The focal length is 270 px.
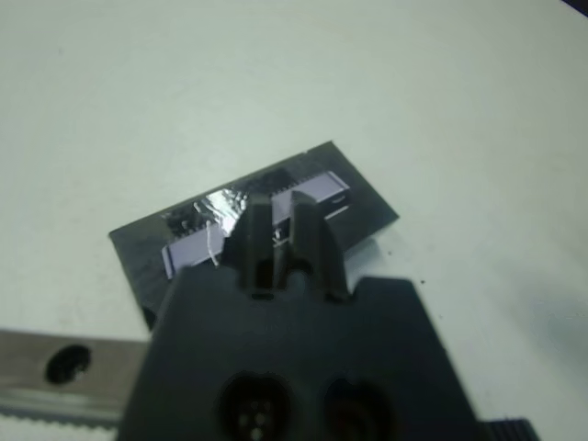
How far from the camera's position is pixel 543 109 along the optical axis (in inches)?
9.56

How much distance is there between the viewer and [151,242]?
0.369 ft

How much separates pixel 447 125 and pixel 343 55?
10.7cm

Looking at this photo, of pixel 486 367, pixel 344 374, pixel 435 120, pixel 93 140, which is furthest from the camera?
pixel 435 120

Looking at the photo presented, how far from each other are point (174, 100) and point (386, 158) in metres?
0.15

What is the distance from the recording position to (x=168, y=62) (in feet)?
0.66

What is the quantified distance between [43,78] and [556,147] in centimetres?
38.7

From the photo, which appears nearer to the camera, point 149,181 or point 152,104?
point 149,181

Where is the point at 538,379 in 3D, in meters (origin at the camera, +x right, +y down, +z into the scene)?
(0.124, 0.075, 0.123)

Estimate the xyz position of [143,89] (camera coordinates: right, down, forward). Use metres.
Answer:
(-0.090, -0.089, 0.182)

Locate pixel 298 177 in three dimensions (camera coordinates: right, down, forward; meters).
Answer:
(0.010, -0.022, 0.138)

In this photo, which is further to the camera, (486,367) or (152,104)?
(152,104)

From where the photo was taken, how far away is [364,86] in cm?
22.0

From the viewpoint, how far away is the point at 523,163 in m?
0.20

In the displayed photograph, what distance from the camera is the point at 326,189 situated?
13.6 centimetres

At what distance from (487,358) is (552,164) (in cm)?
17.5

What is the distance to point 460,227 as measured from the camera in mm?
161

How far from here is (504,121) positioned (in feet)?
0.73

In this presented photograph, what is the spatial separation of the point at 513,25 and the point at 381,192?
378 mm

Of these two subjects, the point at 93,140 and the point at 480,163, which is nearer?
the point at 93,140

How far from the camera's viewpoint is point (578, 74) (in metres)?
0.30

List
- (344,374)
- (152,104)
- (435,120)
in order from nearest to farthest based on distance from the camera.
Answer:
(344,374) < (152,104) < (435,120)

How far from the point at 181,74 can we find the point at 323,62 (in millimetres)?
117
